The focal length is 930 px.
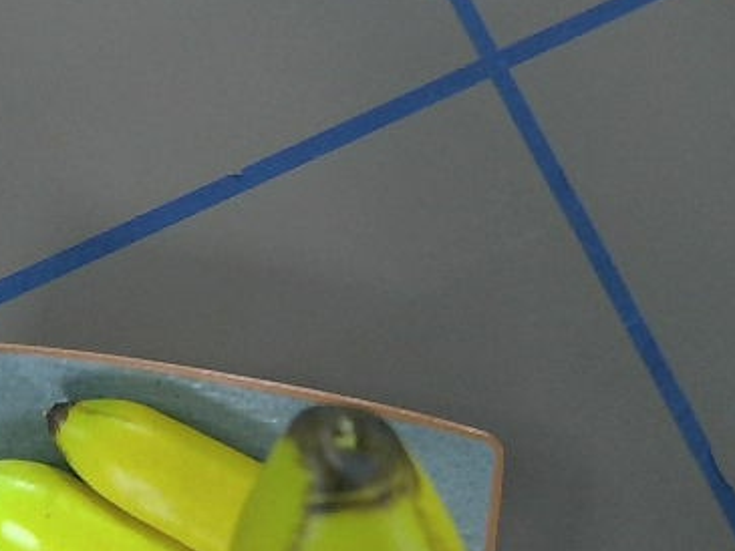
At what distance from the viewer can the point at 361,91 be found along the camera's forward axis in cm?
43.7

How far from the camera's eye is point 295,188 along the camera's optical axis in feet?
1.397

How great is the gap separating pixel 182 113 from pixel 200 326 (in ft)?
0.320

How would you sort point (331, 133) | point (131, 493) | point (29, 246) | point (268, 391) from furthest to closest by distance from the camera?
point (331, 133) > point (29, 246) > point (268, 391) > point (131, 493)

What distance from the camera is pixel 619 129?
45.8 cm

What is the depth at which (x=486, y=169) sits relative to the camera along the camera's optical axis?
1.455 feet

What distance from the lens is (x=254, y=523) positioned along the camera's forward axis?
17.3 centimetres

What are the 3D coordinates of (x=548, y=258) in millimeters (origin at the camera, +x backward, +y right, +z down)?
(-444, 84, -8)

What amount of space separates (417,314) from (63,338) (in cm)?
15.9

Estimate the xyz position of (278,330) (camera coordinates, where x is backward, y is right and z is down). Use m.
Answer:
(-0.417, -0.040, 0.025)

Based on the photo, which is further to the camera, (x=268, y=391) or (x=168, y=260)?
(x=168, y=260)

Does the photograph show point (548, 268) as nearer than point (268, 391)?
No

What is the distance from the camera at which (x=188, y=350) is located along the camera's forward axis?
409 millimetres

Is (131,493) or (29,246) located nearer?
(131,493)

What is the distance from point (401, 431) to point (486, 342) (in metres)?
0.087

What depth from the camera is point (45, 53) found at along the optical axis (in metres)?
0.411

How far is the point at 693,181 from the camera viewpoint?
18.18 inches

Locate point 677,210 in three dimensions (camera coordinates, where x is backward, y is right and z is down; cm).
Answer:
(-45.9, 14.7, -3.1)

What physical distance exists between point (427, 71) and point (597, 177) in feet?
0.311

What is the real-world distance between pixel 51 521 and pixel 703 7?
1.259 feet

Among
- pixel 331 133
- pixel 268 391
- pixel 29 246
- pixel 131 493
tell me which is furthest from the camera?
pixel 331 133

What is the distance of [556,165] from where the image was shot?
0.450 metres
